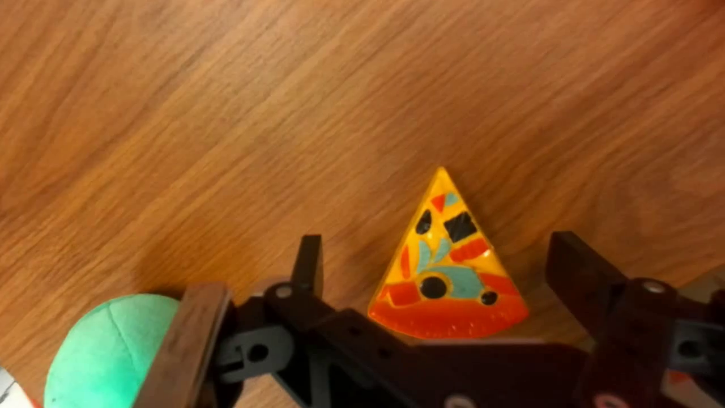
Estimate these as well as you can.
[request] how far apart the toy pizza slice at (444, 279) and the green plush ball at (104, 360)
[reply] I get 13.4 cm.
